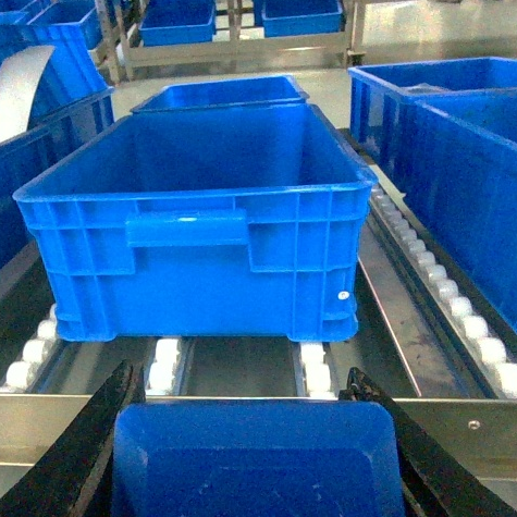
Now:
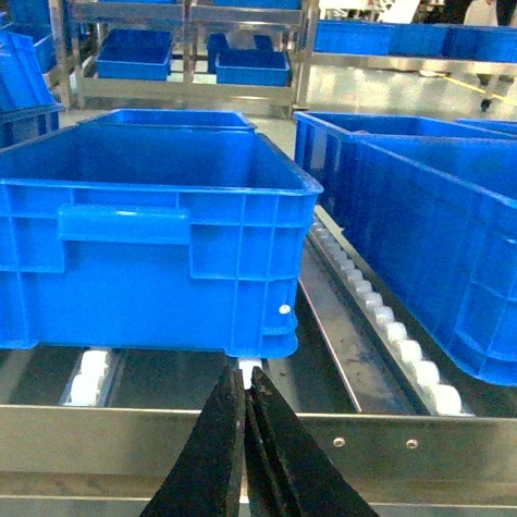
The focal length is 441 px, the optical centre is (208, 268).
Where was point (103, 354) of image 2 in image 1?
[175, 342]
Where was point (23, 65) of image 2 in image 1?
[73, 55]
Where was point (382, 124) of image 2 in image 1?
[446, 72]
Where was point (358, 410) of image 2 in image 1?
[418, 394]
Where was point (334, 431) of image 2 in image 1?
hidden
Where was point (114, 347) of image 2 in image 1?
[184, 335]
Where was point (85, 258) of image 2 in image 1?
[152, 259]
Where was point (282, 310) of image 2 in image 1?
[341, 296]
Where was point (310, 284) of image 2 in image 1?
[370, 263]
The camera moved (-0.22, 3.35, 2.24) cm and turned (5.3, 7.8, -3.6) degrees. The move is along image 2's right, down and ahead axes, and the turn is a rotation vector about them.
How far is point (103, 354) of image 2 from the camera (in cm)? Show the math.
In image 1: (175, 342)
Lens distortion: small
Corrected for the turn = (175, 342) rotated by (-5.3, -7.8, 3.6) degrees = (106, 383)
Parallax in y = 383 - 354 = 29 px
Pixels from centre = 383 - 268 = 115 px
Depth = (focal length * move down - pixels from centre * move ahead) / parallax = (441 * 3.35 - 115 * 2.24) / 29 = (1477.35 - 257.6) / 29 = 1219.75 / 29 = 42.1 cm
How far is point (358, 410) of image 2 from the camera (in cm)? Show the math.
In image 1: (418, 394)
Lens distortion: small
Corrected for the turn = (418, 394) rotated by (-5.3, -7.8, 3.6) degrees = (345, 443)
Parallax in y = 443 - 410 = 33 px
Pixels from centre = 443 - 268 = 175 px
Depth = (focal length * move down - pixels from centre * move ahead) / parallax = (441 * 3.35 - 175 * 2.24) / 33 = (1477.35 - 392) / 33 = 1085.35 / 33 = 32.9 cm
